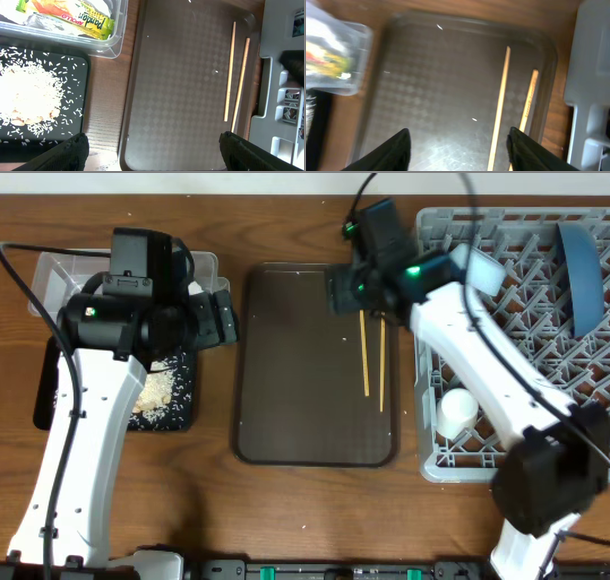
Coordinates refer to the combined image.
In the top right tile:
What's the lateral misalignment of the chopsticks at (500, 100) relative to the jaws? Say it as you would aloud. right seven centimetres
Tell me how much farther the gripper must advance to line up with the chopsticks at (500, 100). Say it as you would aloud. fourteen centimetres
